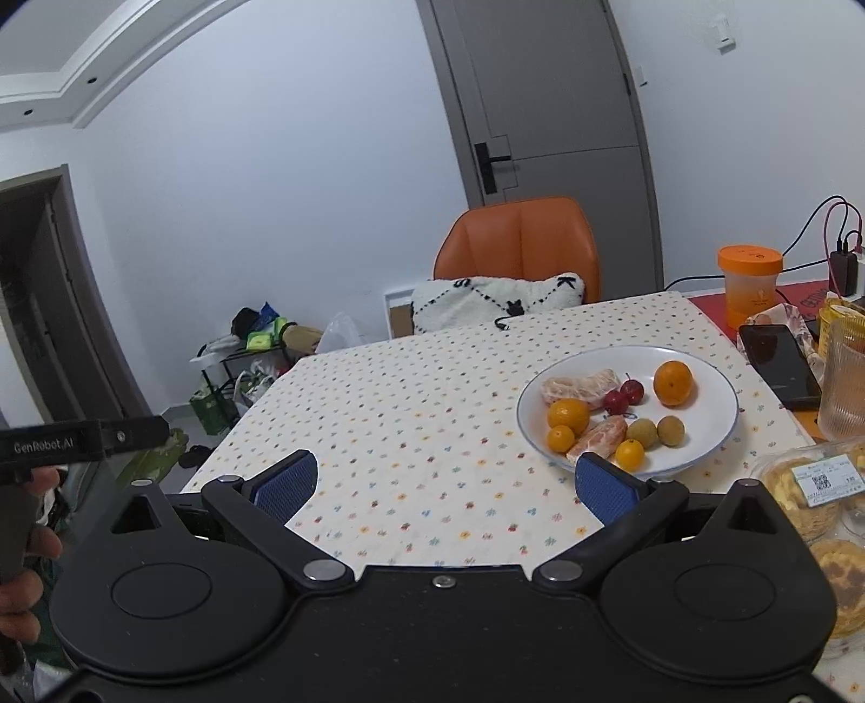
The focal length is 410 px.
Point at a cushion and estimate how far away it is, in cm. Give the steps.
Position in the image: (498, 299)
Opposite edges: (412, 309), (584, 281)
Span in pixels = √((584 − 412)² + (309 − 281)²) = 174 px
Real span ≈ 46.4 cm
Depth = focal length × real span ÷ span in pixels = 410 × 46.4 ÷ 174 = 109.3 cm
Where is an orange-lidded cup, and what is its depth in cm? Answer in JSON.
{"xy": [749, 283], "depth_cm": 41.9}
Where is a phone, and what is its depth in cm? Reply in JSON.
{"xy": [779, 365], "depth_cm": 33.8}
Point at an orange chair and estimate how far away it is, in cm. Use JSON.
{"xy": [519, 242], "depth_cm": 109.6}
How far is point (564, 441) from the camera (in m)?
0.328
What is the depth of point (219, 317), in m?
2.133
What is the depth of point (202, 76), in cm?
151.2
